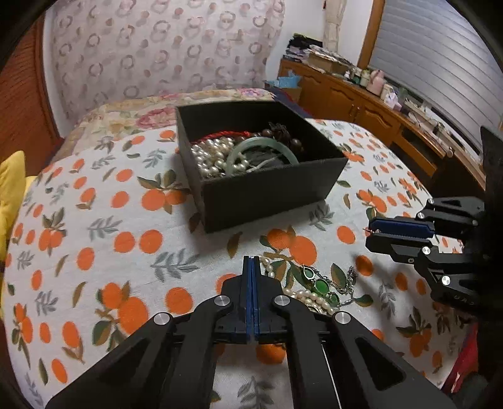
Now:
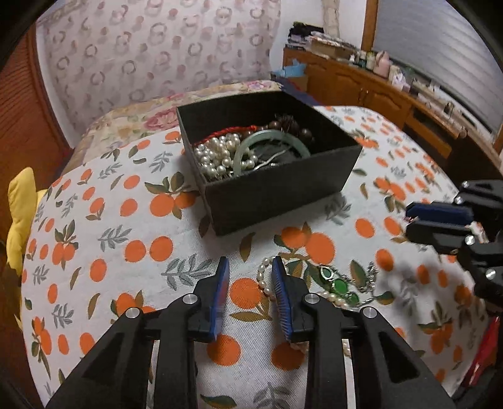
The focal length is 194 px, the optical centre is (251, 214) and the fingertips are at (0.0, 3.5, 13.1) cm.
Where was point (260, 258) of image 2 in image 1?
[246, 256]
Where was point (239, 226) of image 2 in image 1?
[227, 224]
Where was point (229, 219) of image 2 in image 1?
[219, 217]
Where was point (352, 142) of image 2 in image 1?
[339, 154]
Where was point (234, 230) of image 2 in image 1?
[223, 229]
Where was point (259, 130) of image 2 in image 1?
[252, 136]
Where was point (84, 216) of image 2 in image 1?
[74, 204]
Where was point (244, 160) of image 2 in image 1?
[236, 163]
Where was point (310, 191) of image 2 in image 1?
[296, 197]
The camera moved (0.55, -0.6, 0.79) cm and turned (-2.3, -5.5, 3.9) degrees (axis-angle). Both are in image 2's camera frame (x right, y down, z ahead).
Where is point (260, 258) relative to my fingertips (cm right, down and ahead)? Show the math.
Match in image 1: (246, 256)
Lens distortion: small
Without the rotation = (246, 256) rotated by (2.3, 5.5, -3.9) degrees = (267, 248)
Disparity in y = 248 - 258 = -10 px
Pixels from centre = 248 - 214 = 34 px
Depth = (focal length * move down - pixels from centre * move ahead) / disparity = (194 * (-0.6) - 34 * 0.79) / (-10) = (-116.4 - 26.86) / (-10) = -143.26 / (-10) = 14.3 cm
Right of the camera = (x - centre x) * depth / focal length = (260 - 251) * 14.3 / 194 = 0.7 cm
Down from the camera = (y - centre y) * depth / focal length = (258 - 214) * 14.3 / 194 = 3.2 cm
From the fingertips = (right, down, depth) - fingertips = (0.7, 3.2, 14.3) - (0.0, 3.5, 13.1) = (0.7, -0.3, 1.2) cm
Would closing now pinch that exact spot? maybe
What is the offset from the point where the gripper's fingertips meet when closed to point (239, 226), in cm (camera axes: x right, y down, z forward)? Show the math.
Match in image 1: (227, 224)
Lens distortion: small
Without the rotation = (227, 224) rotated by (2.3, 5.5, -3.9) degrees = (246, 217)
Disparity in y = 217 - 226 = -9 px, too small to triangulate
Estimated depth ≈ 14.4 cm
Right of the camera = (x - centre x) * depth / focal length = (239 - 251) * 14.4 / 194 = -0.9 cm
Down from the camera = (y - centre y) * depth / focal length = (226 - 214) * 14.4 / 194 = 0.9 cm
From the fingertips = (right, down, depth) - fingertips = (-0.9, 0.9, 14.4) - (0.0, 3.5, 13.1) = (-0.9, -2.6, 1.3) cm
Would closing now pinch that exact spot? no
